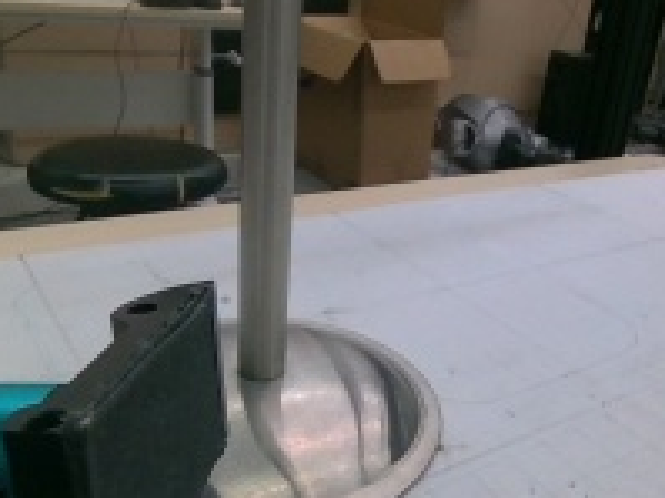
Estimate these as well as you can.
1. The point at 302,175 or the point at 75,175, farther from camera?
point at 302,175
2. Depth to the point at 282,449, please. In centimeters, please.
26.5
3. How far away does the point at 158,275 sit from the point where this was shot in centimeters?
41.2
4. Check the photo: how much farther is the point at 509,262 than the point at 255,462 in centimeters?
19.6
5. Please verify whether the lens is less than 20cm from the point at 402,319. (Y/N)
N
